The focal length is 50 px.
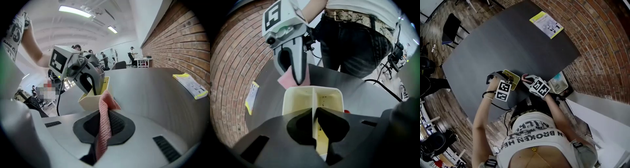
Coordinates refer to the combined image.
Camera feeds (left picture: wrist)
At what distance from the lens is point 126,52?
395.1 cm

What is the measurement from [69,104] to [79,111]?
0.411 ft

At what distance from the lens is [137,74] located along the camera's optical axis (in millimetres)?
406

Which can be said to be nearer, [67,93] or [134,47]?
[67,93]

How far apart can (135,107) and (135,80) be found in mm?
219

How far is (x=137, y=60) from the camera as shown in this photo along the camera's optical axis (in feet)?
4.68

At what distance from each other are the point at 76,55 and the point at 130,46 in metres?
5.14

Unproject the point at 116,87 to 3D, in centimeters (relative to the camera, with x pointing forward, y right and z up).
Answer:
(30.6, 6.8, -3.0)

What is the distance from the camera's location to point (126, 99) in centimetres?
20.3

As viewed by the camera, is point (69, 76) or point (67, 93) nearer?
point (69, 76)

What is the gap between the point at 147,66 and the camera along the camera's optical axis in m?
1.35

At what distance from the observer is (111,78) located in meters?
0.47

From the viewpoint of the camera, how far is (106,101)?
101 millimetres

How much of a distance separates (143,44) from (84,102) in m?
3.52

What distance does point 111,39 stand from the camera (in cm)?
391.9

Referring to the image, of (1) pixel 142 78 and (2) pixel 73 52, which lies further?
(1) pixel 142 78

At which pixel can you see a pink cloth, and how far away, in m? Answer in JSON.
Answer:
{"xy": [105, 101], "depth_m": 0.101}

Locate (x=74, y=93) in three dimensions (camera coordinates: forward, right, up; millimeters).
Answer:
(385, -273, -91)
